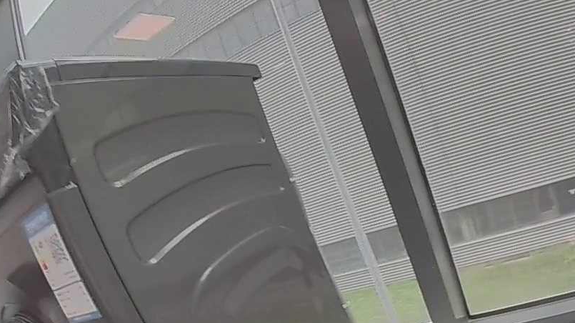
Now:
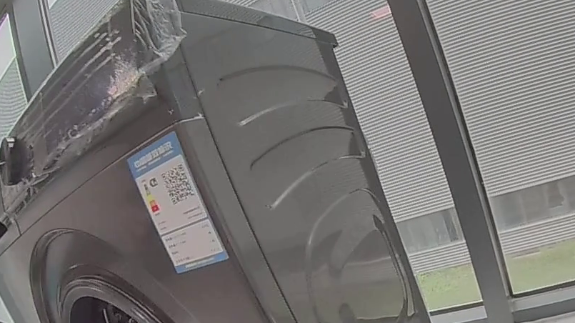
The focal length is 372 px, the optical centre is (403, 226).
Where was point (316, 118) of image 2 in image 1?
[226, 160]
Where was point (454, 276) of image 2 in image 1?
[409, 297]
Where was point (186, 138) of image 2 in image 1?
[58, 208]
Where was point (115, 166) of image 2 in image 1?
[17, 225]
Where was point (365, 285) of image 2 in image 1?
[273, 320]
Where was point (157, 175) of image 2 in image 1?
[42, 239]
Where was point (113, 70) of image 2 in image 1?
[1, 143]
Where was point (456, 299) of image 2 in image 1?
[412, 321]
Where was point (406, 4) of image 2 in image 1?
[347, 25]
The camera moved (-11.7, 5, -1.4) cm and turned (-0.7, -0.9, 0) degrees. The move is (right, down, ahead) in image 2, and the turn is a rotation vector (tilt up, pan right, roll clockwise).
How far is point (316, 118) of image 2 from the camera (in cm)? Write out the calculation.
Match in image 1: (226, 160)
Lens distortion: too large to triangulate
Depth by eye ~ 46.1 cm
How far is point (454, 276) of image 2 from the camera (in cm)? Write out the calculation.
Match in image 1: (409, 297)
Lens distortion: small
Without the rotation = (409, 297) rotated by (0.7, 0.9, 0) degrees = (415, 292)
Shift in x = 415 - 454 = -39 px
Pixels from centre = 415 - 403 = 12 px
Depth = (focal length * move right - pixels from centre * move ahead) / shift = (372 * (-11.7) - 12 * (-1.4)) / (-39) = (-4352.4 - (-16.8)) / (-39) = -4335.6 / (-39) = 111.2 cm
